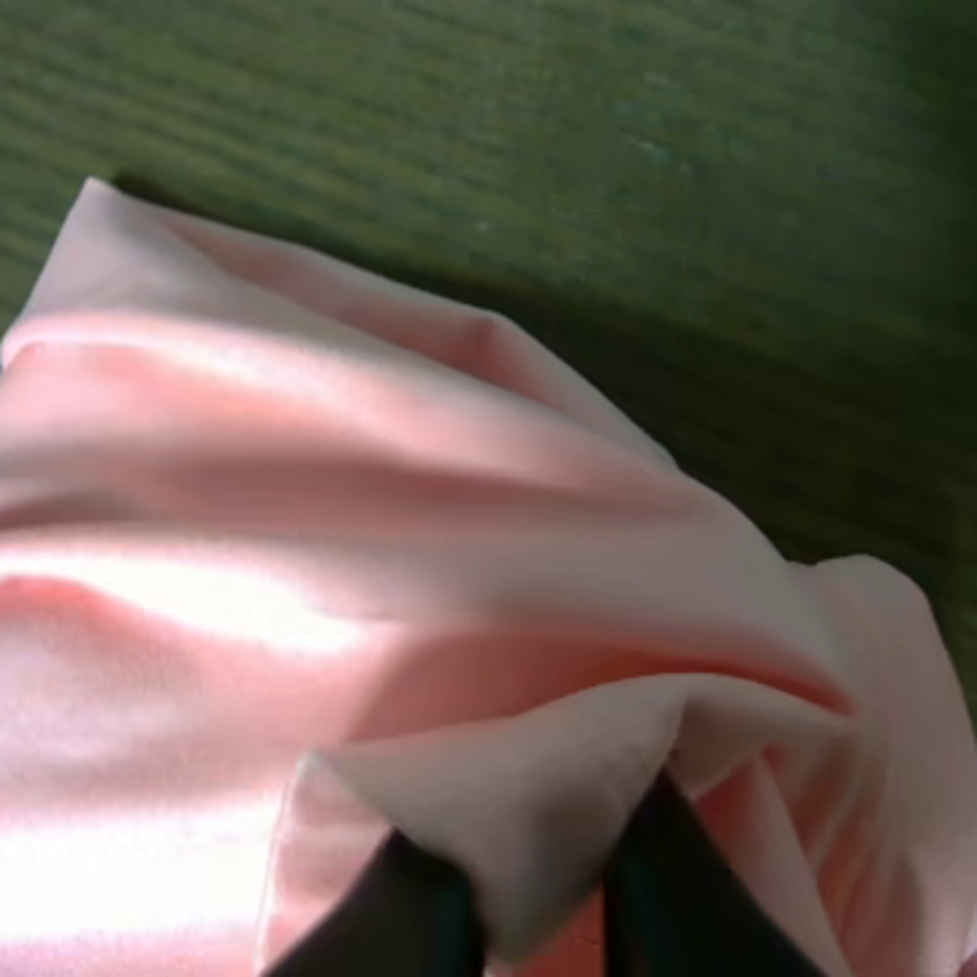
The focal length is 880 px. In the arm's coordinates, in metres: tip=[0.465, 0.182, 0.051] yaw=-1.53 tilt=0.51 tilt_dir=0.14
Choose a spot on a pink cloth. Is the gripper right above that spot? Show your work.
Pink cloth: at (299, 587)
Spot straight below the gripper: (546, 807)
Gap right in the image ≈ -0.038 m
Gap up in the image ≈ 0.023 m
Image right, in the arm's axes = (cos(yaw), sin(yaw)) = (cos(-1.53), sin(-1.53)) = (0.041, -0.999)
Image up, in the arm's axes = (-sin(yaw), cos(yaw)) = (0.999, 0.041)
Move = gap right × image right + gap up × image up = -0.038 × (0.041, -0.999) + 0.023 × (0.999, 0.041) = (0.021, 0.039) m
Goal = tip + move = (0.465, 0.182) + (0.021, 0.039) = (0.486, 0.221) m
Distance to move = √(0.021² + 0.039²) = 0.044 m
Lined up (within 0.02 m)? 0.044 ≥ 0.02, so no
